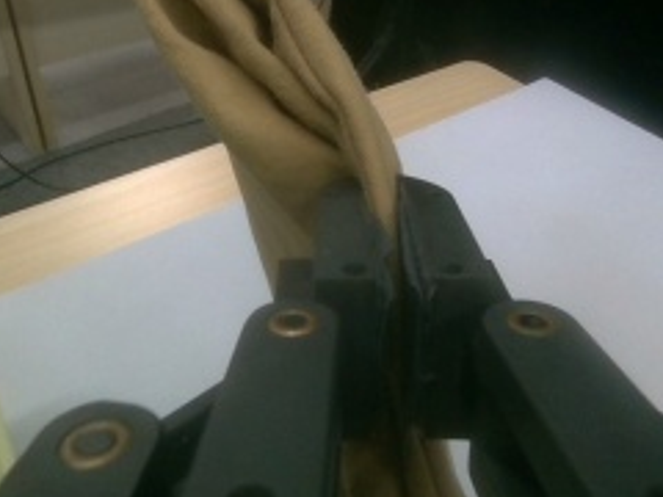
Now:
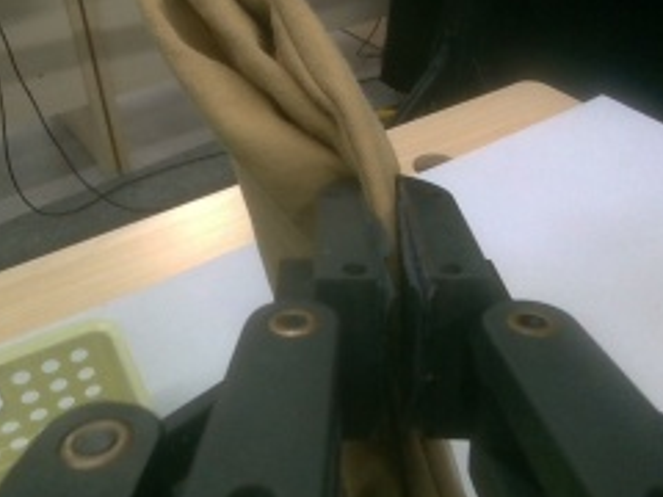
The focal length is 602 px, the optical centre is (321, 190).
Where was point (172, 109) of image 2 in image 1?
[104, 82]
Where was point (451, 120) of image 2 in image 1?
[390, 99]
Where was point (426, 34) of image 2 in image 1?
[371, 12]
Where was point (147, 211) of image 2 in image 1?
[74, 190]
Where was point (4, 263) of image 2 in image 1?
out of view
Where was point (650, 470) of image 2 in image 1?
on the gripper
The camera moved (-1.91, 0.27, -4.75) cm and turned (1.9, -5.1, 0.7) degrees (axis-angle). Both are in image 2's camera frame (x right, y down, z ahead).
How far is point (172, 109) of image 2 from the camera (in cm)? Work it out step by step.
Match in image 1: (104, 82)
Lens distortion: small
Corrected for the turn = (104, 82) rotated by (-1.9, 5.1, -0.7) degrees = (163, 107)
Disparity in x = 163 - 172 = -9 px, too small to triangulate
Estimated depth ~ 184.1 cm
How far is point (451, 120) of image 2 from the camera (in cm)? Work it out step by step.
Match in image 1: (390, 99)
Lens distortion: small
Corrected for the turn = (390, 99) rotated by (-1.9, 5.1, -0.7) degrees = (444, 117)
Disparity in x = 444 - 451 = -7 px, too small to triangulate
Estimated depth ~ 69.9 cm
